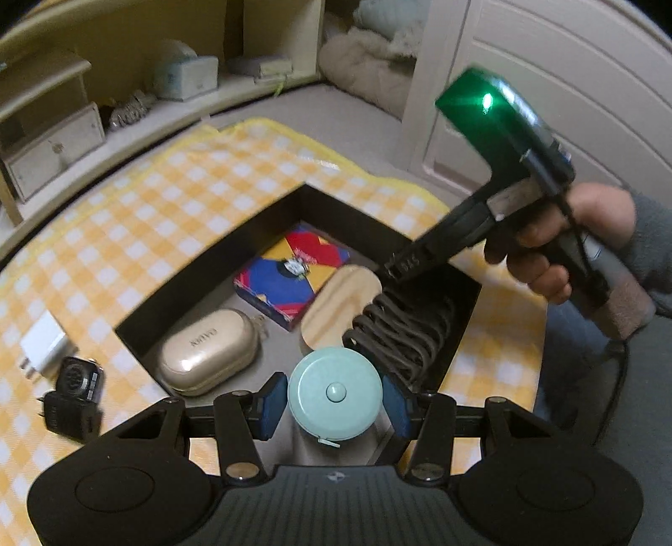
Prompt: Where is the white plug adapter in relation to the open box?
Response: The white plug adapter is on the checked cloth, next to the open box on its left.

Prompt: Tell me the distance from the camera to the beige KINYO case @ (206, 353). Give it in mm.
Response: Depth: 191 millimeters.

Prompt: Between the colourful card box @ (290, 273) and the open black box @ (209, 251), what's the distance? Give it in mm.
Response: Around 74 millimeters.

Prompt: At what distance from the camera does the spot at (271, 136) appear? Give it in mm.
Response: Estimated at 373 millimeters.

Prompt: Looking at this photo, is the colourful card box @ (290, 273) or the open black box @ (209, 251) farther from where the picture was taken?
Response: Looks like the colourful card box.

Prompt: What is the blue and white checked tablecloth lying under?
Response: The cloth is yellow and white; it's under the open box.

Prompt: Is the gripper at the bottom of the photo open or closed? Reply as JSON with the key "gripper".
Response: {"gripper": "open"}

